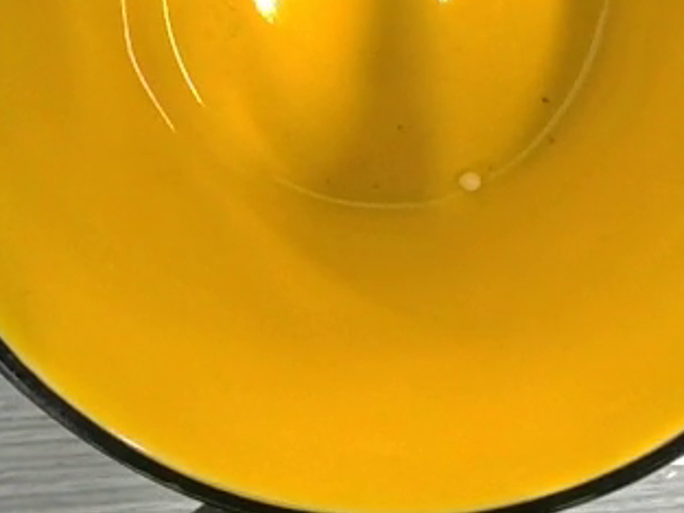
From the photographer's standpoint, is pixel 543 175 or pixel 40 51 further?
pixel 543 175

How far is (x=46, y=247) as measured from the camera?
0.313 ft

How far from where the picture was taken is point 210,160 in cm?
13.5

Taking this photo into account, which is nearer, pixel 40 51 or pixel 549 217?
pixel 40 51

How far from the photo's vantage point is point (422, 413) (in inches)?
3.91

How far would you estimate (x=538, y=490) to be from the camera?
85 mm

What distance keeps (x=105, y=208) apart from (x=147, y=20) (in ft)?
0.105

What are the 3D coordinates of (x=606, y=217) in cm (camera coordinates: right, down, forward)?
(3.6, -0.5, 11.7)

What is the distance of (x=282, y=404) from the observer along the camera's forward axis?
98 millimetres

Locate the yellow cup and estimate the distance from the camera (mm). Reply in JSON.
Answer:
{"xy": [392, 138], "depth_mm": 145}

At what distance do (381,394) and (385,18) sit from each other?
6.6 cm

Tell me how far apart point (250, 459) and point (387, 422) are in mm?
17

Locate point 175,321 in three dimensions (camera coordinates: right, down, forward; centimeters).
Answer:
(-2.0, 0.8, 10.3)

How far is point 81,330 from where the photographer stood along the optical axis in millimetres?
92

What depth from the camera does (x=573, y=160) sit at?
132 millimetres

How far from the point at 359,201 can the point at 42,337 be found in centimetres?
7.0

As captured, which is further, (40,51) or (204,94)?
(204,94)

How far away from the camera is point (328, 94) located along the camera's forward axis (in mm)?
143
